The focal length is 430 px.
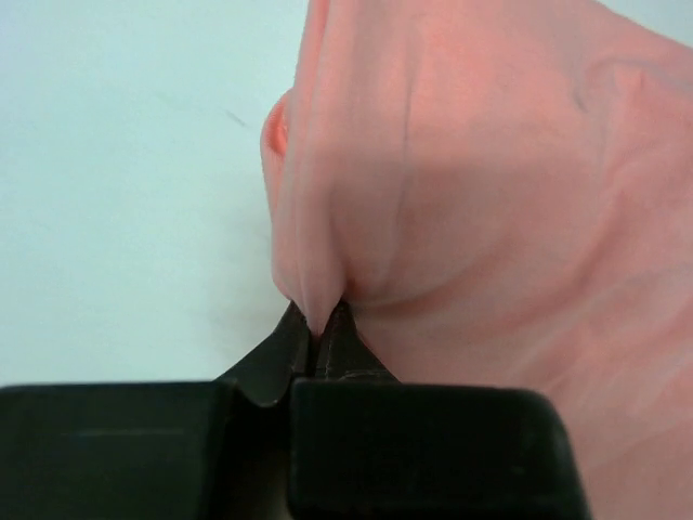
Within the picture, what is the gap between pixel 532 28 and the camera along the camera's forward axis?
153mm

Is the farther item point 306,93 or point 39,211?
point 39,211

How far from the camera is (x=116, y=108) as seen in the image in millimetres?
198

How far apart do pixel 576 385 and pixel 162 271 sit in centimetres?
19.0

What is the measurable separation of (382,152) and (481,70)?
4.7 cm

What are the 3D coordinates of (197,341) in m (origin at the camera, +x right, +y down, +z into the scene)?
(-0.070, 0.039, 0.211)

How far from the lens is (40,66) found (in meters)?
0.202

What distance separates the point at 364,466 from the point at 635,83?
0.177m

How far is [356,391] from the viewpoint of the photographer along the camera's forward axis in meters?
0.035

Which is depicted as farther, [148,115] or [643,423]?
[148,115]

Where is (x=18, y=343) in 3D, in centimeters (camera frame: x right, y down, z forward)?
(-17.9, 4.5, 23.6)

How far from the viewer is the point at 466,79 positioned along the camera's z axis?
154 millimetres

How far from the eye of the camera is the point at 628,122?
5.98 inches

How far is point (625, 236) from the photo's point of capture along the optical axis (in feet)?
0.520

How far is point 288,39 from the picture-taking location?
176mm

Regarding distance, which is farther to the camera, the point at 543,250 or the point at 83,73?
the point at 83,73

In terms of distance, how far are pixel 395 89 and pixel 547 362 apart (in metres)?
0.120

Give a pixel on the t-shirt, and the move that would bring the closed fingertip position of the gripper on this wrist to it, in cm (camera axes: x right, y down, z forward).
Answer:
(467,161), offset (5.3, -5.5, 0.8)
